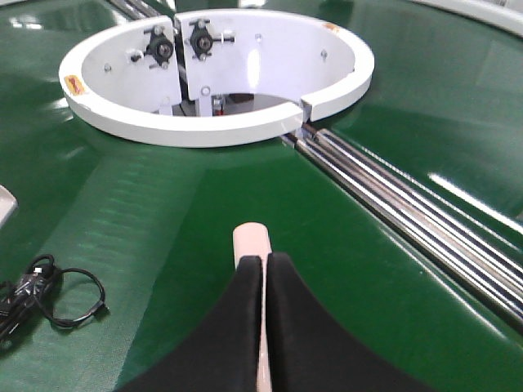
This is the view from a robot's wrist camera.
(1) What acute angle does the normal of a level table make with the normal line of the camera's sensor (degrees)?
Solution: 49 deg.
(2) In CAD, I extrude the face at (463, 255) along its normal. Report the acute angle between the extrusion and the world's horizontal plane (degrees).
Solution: 89 deg.
